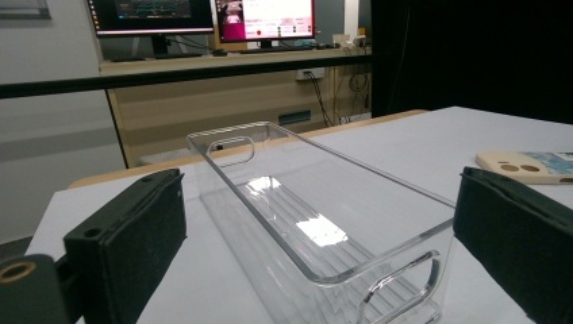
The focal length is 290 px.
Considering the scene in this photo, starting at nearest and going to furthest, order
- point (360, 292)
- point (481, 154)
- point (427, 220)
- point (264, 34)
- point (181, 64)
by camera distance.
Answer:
point (360, 292), point (427, 220), point (481, 154), point (181, 64), point (264, 34)

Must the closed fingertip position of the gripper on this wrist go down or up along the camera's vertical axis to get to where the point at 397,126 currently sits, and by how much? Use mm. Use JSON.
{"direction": "up", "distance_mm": 78}

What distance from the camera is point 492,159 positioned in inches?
14.83

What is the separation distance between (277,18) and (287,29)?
8.8 cm

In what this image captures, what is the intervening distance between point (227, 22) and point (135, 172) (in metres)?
1.53

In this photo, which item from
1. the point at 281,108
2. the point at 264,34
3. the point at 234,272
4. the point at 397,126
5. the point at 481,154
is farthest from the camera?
the point at 264,34

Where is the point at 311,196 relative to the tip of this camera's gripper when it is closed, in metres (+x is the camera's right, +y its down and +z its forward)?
(0.015, 0.028, 0.185)

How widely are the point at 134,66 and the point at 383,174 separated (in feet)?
4.52

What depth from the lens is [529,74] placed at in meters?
1.18

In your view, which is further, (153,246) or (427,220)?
(427,220)

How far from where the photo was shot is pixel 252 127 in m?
0.34

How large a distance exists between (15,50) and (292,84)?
1.18 metres

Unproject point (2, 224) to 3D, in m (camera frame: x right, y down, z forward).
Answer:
(-1.171, 0.259, 1.196)

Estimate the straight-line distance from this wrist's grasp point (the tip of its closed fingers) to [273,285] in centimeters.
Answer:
9.4

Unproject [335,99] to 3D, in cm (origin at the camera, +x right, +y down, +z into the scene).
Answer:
(30.3, -39.3, 184.0)

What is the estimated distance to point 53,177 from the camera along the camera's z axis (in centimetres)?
122.7

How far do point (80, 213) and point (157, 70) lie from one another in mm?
1171

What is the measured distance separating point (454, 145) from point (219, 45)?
166.9 centimetres

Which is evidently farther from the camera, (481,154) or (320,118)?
(320,118)

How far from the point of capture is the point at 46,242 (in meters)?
0.27

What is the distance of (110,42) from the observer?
5.703 ft

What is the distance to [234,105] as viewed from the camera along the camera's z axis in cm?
154.7

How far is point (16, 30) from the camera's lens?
3.431 ft

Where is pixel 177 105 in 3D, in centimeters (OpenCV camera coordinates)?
(-52.9, -27.0, 141.1)

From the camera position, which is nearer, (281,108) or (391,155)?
(391,155)

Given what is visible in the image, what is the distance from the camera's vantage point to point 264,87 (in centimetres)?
158.4

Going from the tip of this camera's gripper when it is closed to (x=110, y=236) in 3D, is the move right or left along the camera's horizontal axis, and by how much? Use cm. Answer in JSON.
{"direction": "left", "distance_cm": 4.5}
